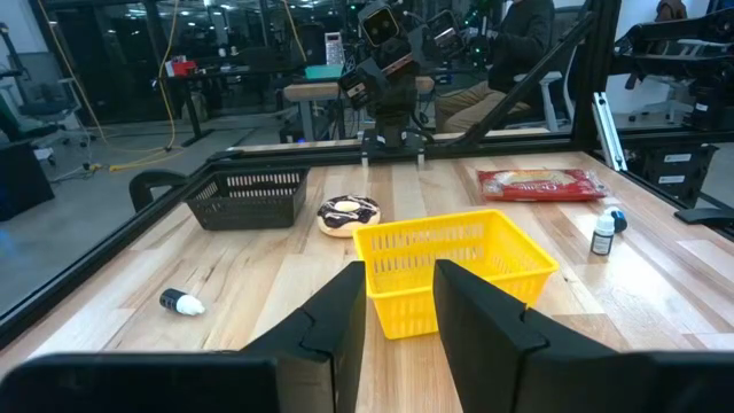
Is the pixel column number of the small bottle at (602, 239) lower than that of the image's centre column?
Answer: No.
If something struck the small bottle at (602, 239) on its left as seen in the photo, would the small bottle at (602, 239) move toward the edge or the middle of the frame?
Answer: The edge.
